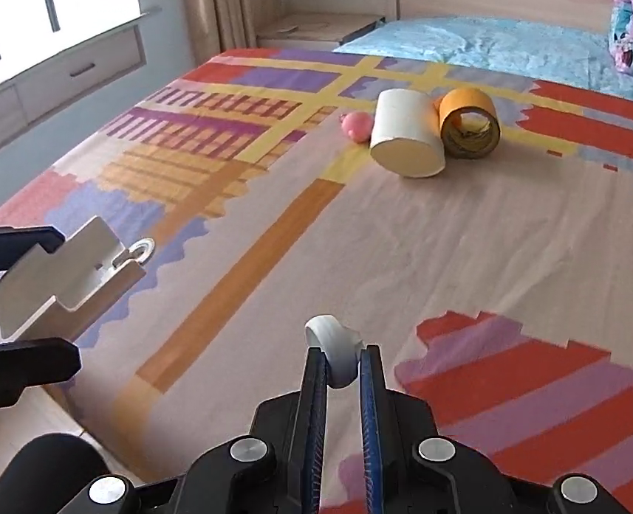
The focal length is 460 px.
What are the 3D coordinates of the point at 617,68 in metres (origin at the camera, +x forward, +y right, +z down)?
(1.186, 1.000, -0.642)

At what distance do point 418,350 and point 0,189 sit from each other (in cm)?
154.0

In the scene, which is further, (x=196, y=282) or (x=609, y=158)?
(x=609, y=158)

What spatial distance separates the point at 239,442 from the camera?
0.080 meters

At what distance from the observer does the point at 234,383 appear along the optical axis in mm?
222

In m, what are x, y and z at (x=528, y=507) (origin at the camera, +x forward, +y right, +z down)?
(0.066, 0.037, 0.045)

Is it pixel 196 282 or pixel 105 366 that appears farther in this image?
pixel 196 282

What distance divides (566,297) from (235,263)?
0.203 metres

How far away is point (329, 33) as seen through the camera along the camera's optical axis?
1802 mm

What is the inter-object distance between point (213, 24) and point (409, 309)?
1.847 metres

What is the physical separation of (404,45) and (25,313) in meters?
1.558

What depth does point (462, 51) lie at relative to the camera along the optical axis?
1.358m

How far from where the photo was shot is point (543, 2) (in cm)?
151.5

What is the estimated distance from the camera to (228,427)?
0.669 feet

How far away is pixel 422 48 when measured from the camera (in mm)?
1401

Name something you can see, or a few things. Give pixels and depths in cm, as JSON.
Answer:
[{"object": "small white cap", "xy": [334, 346], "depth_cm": 12.2}]

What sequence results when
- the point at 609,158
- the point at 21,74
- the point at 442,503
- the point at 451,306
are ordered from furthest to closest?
the point at 21,74 > the point at 609,158 > the point at 451,306 > the point at 442,503

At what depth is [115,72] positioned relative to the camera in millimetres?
1520
